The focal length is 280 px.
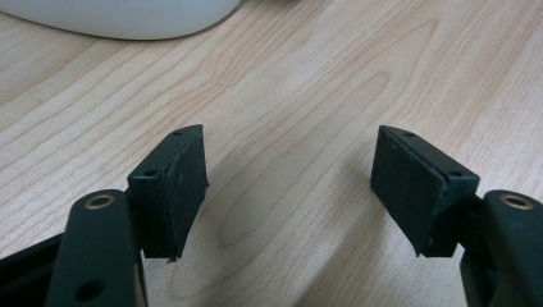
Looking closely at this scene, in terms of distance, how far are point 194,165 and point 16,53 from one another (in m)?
0.123

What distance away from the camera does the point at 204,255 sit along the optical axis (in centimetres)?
9.4

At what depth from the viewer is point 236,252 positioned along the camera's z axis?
9.4cm

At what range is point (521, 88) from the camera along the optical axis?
0.126 meters

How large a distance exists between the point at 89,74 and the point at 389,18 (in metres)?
0.152

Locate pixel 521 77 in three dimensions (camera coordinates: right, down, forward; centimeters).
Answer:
(11.7, -3.6, 12.9)

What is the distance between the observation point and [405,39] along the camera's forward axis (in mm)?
139

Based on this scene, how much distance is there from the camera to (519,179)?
0.106m

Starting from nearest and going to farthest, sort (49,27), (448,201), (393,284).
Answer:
(448,201), (393,284), (49,27)

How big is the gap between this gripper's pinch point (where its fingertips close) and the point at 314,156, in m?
0.014

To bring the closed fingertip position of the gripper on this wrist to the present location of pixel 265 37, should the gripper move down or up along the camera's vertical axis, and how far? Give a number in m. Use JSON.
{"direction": "up", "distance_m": 0.053}

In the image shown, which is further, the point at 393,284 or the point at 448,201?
the point at 393,284

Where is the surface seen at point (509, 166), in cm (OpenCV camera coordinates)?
(9.4, 0.5, 10.9)

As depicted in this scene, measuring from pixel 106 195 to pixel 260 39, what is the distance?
0.104 metres

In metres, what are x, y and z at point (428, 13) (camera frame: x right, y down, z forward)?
(0.084, -0.075, 0.148)

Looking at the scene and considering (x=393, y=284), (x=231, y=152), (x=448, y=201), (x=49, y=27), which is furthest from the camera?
(x=49, y=27)

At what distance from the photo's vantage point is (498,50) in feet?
0.448

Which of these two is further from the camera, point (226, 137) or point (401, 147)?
point (226, 137)

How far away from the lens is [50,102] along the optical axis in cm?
12.1

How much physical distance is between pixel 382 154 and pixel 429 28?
0.099 m

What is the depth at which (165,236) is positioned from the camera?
0.069m

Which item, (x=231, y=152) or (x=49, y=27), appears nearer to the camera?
(x=231, y=152)

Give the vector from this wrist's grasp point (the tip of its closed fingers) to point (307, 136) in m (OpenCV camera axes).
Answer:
(0.010, -0.003, 0.007)

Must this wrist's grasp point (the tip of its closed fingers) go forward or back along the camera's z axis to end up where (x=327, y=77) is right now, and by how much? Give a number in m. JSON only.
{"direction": "forward", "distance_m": 0.020}

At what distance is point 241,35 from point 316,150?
2.86 inches

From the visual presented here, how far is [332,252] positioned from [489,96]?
4.01 inches

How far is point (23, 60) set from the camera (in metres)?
0.131
